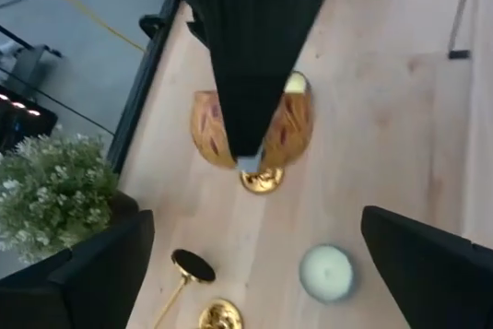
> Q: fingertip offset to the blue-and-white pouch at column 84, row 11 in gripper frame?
No blue-and-white pouch in view, so I can't say.
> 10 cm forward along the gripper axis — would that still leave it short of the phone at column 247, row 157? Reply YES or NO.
I'd need a view that shows the phone, and this one doesn't.
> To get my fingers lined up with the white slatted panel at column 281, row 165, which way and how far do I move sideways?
I can't tell, because I don't see any white slatted panel.
